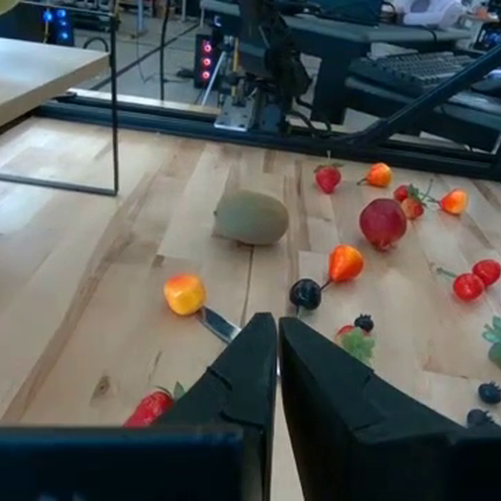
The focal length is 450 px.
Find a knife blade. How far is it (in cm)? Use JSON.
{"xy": [224, 329], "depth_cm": 33.5}
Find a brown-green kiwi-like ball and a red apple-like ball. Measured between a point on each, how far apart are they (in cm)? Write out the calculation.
Brown-green kiwi-like ball: at (249, 215), depth: about 42.2 cm
Red apple-like ball: at (382, 217), depth: about 45.1 cm
Gap in the image plane: about 13.3 cm
Depth gap = 45.1 - 42.2 = 2.9 cm
Distance = sqrt(gap in the image plane^2 + depth gap^2) = sqrt(13.3^2 + 2.9^2) = 13.6 cm
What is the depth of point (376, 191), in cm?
59.8
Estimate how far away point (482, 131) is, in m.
0.75
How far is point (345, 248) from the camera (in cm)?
40.5
